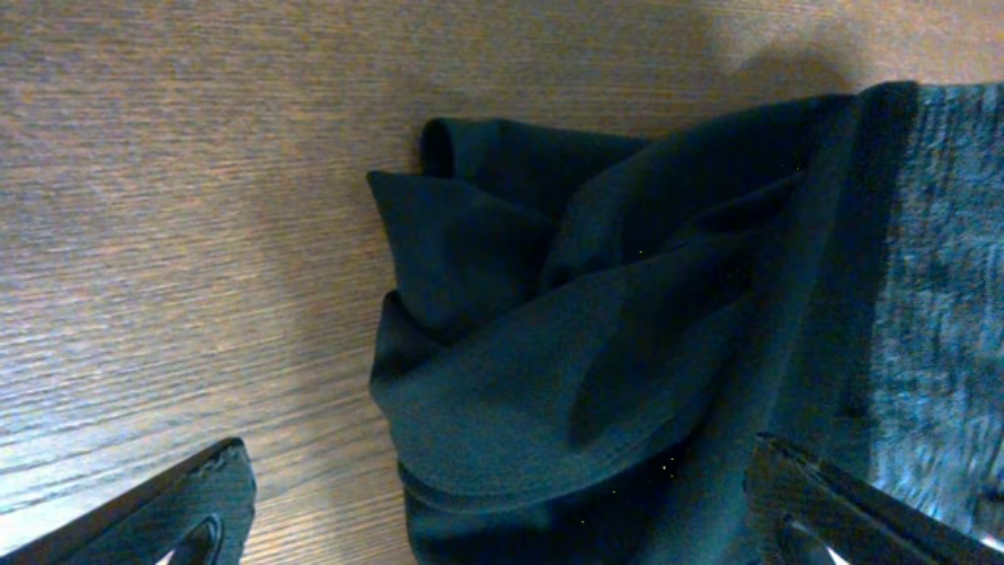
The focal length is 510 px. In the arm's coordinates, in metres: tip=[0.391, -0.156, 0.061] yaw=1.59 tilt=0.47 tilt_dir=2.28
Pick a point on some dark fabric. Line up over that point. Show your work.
Dark fabric: at (629, 313)
Going straight down, the gripper lands at: (450, 397)
Offset right in the image: about 0.052 m
Offset up in the image: about 0.017 m
Image right, in the arm's axes = (cos(yaw), sin(yaw)) = (cos(1.59), sin(1.59)) = (-0.019, 1.000)
Image up, in the arm's axes = (-sin(yaw), cos(yaw)) = (-1.000, -0.019)
Move = offset right * image right + offset up * image up = 0.052 * (-0.019, 1.000) + 0.017 * (-1.000, -0.019) = (-0.018, 0.052) m
Goal = tip + move = (0.391, -0.156) + (-0.018, 0.052) = (0.373, -0.104) m
Distance to move = sqrt((-0.018)^2 + 0.052^2) = 0.055 m
Lined up already (within 0.02 m)? 0.055 >= 0.02, so no
